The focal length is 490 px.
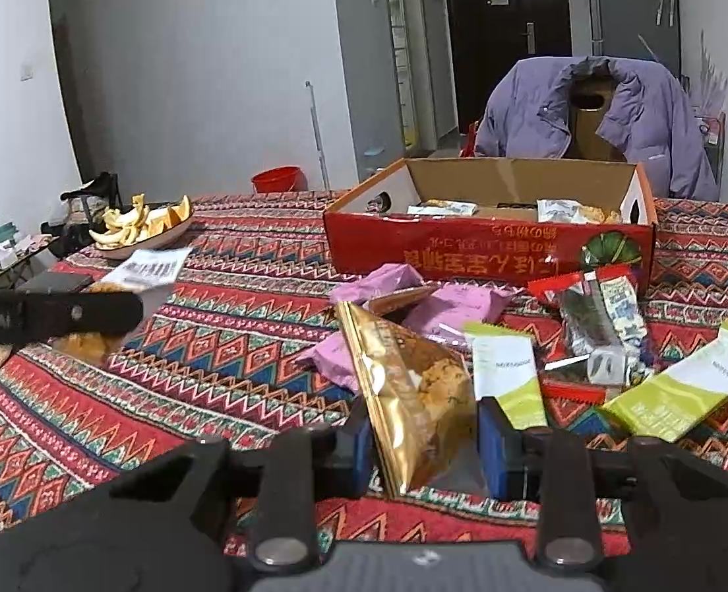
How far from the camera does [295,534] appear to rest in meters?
0.062

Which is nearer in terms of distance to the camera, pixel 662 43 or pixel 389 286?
pixel 389 286

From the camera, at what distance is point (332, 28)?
2.617 meters

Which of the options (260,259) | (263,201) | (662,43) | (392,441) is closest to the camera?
(392,441)

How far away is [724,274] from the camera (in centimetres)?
39.6

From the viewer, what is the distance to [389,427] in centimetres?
12.0

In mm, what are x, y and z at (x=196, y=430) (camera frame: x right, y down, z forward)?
(-127, 99, 343)

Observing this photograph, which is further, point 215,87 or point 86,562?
point 215,87

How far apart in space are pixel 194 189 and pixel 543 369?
3.739 meters

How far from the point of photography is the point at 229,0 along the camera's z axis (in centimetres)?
275.1

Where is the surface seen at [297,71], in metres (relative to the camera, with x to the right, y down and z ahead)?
(-0.453, -1.395, 2.842)

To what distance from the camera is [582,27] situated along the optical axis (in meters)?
3.755

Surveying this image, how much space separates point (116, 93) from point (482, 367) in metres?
4.249

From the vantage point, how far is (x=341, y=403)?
34.8cm

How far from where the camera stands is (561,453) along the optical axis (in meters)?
0.084

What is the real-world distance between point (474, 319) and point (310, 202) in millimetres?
461

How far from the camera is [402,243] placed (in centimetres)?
47.9

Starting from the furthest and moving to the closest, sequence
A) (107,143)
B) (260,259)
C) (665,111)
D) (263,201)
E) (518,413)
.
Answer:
(107,143)
(665,111)
(263,201)
(260,259)
(518,413)

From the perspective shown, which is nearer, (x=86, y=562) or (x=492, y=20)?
(x=86, y=562)

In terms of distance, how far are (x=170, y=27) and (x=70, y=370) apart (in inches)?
136.52

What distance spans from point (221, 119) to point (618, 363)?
3.424m

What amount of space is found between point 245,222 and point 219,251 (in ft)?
0.386

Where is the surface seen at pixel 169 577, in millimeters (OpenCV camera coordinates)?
(-25, 34, 50)
